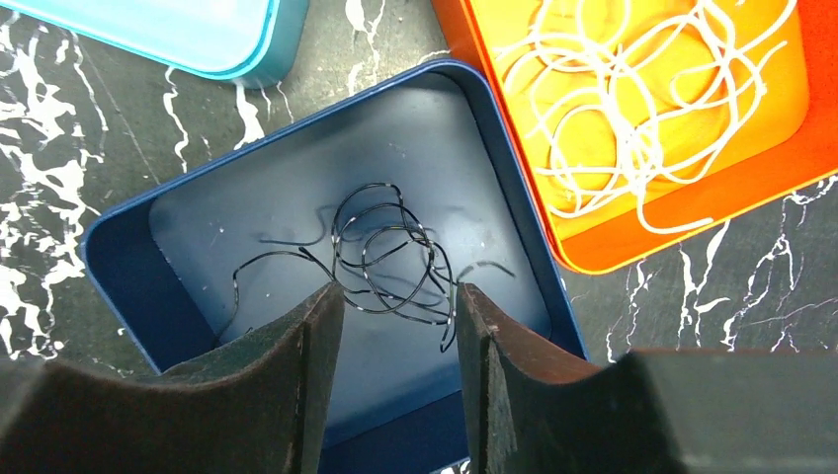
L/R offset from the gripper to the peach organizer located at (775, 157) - 21cm right
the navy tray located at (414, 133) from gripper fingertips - 11cm
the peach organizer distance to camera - 24cm
